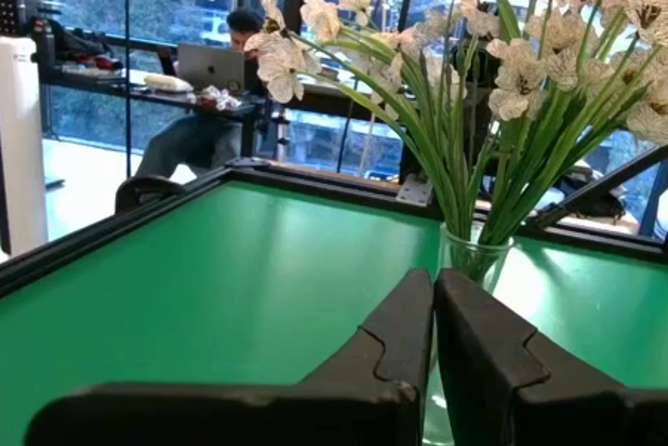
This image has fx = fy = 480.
sideways move to the leaf at pixel (510, 31) (centimetres; use signs: + is right): 5.2
the leaf at pixel (510, 31) height off gripper centerline, wrist view (centimetres; count up as positive): 5.5
jaw tips to the leaf at pixel (510, 31) forward along the approach axis (centimetres): 17.2
